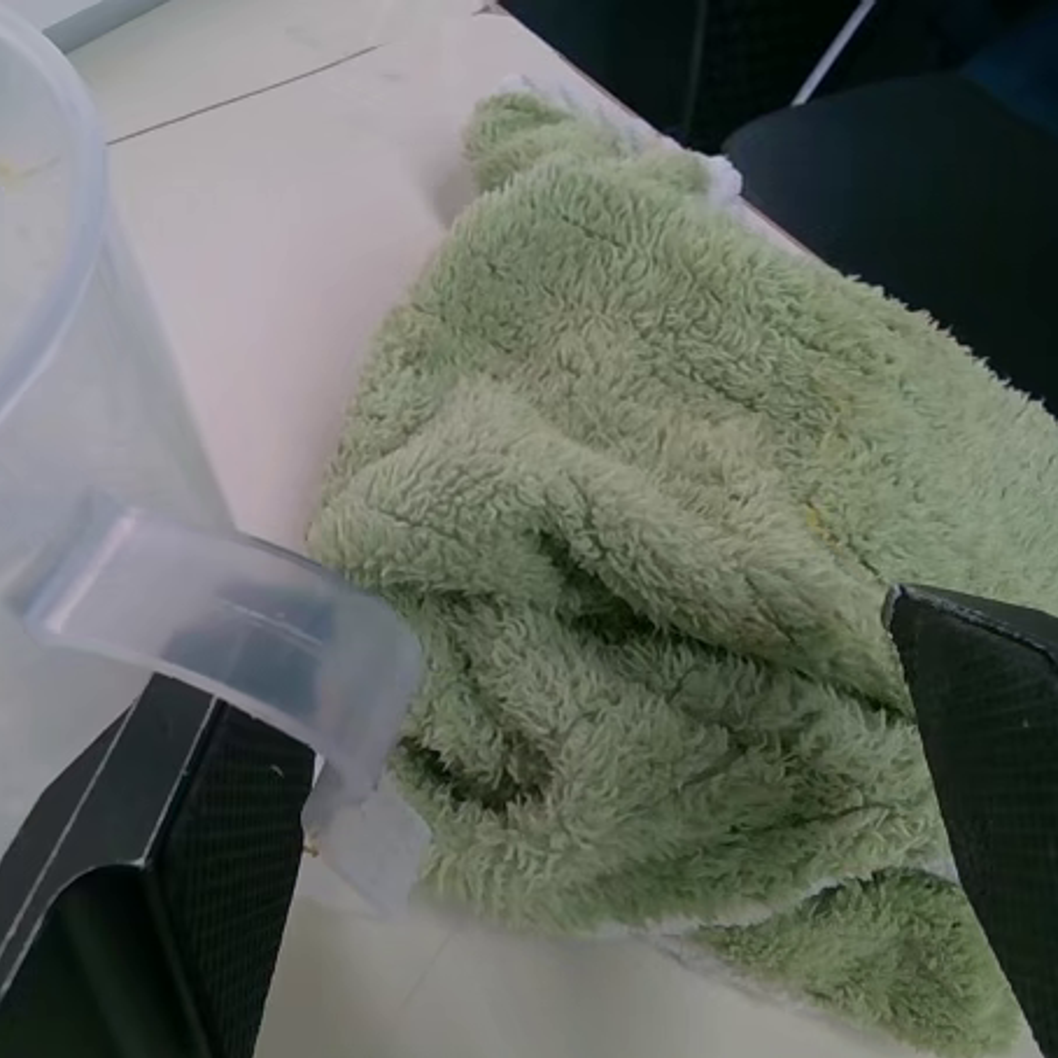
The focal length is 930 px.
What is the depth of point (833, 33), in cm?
83.8
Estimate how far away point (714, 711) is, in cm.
11.4
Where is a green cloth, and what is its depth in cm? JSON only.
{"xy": [728, 656], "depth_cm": 11.6}
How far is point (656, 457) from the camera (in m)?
0.123
